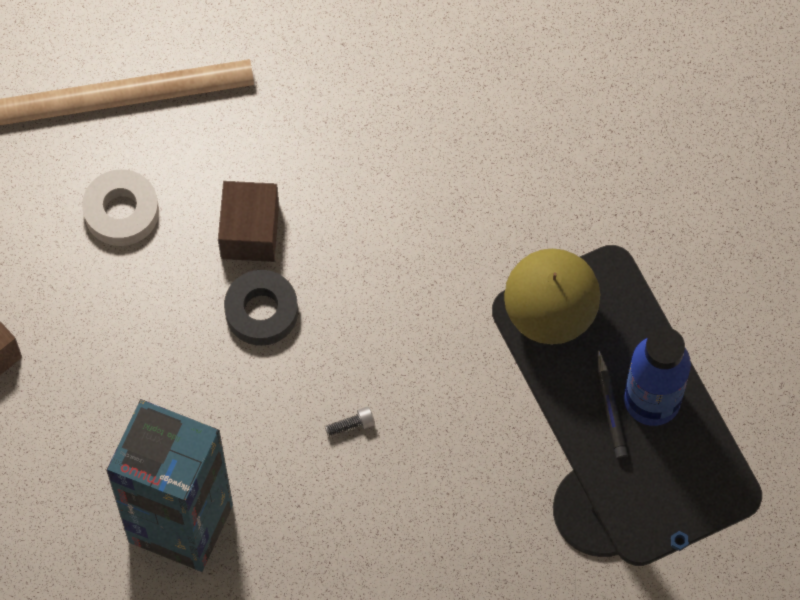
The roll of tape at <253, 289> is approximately 0.07m in width.
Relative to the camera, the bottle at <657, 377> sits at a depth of 2.11m.
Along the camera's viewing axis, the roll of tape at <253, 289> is 2.53m out.
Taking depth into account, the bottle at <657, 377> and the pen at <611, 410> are 0.09m apart.
